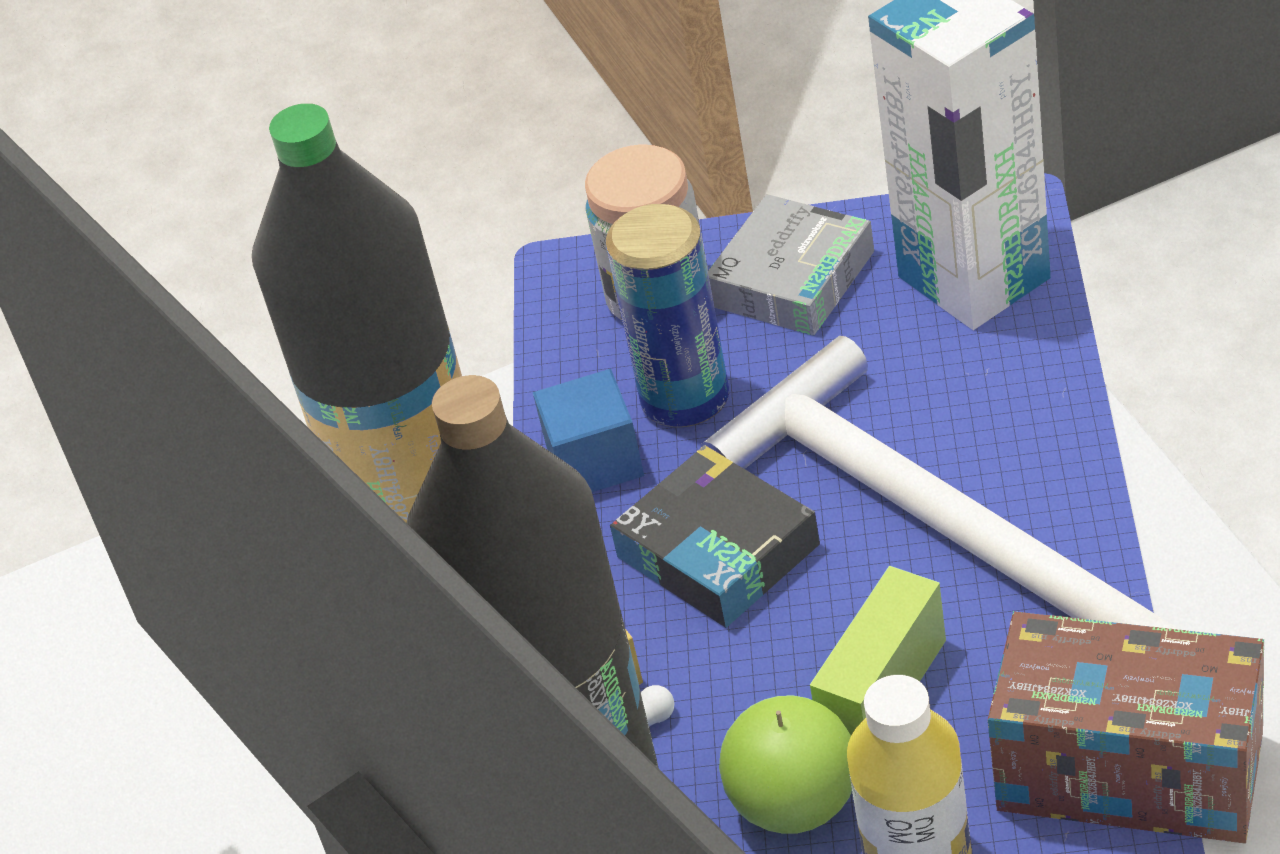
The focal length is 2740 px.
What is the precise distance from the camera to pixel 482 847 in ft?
3.264

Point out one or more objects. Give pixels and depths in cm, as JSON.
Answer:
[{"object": "block", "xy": [882, 643], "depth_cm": 140.5}, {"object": "box", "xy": [963, 150], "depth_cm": 152.7}]

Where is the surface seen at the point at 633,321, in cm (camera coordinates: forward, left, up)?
(154.6, 0.4, 5.9)

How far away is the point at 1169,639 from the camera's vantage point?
134.3 centimetres

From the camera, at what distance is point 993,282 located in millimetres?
1609

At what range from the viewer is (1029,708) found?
132.6cm

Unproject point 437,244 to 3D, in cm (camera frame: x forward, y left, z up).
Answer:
(318.9, 23.5, 21.2)

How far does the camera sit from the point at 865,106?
3245 millimetres

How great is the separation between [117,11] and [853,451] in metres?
2.303

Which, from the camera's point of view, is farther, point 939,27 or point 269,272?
point 939,27

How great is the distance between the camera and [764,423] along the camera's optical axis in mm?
1561

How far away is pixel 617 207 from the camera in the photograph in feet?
5.245

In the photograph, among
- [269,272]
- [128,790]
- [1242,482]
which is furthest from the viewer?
[1242,482]

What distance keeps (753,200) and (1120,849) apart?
6.132 ft

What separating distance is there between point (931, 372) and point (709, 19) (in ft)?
4.539

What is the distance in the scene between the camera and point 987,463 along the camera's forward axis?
60.86 inches

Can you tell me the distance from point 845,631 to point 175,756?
37.3 cm

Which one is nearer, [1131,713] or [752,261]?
[1131,713]
